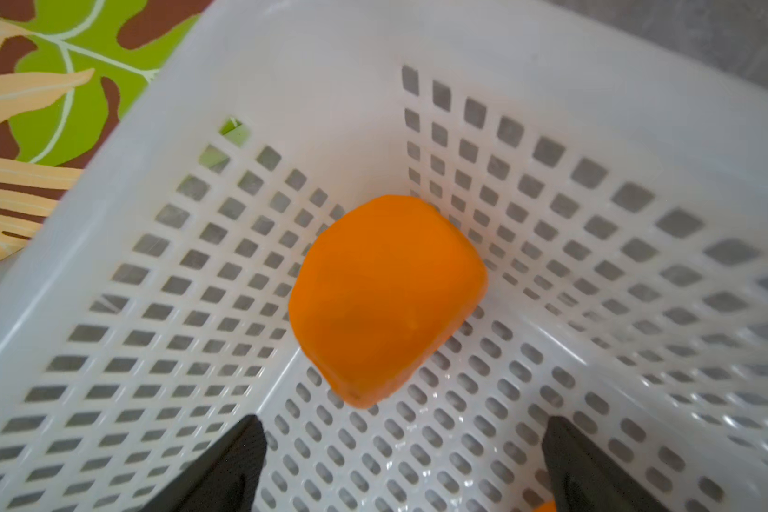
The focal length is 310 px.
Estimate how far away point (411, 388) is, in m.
0.154
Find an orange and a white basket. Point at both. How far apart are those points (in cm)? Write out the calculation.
Orange: pixel (390, 287), depth ≈ 9.6 cm
White basket: pixel (653, 210), depth ≈ 7.7 cm
Gap across the image ≈ 6.8 cm
Depth gap = 9.6 - 7.7 = 1.9 cm
Distance = √(gap across the image² + depth gap²) = √(6.8² + 1.9²) = 7.1 cm
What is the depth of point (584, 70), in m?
0.070
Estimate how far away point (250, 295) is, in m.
0.129
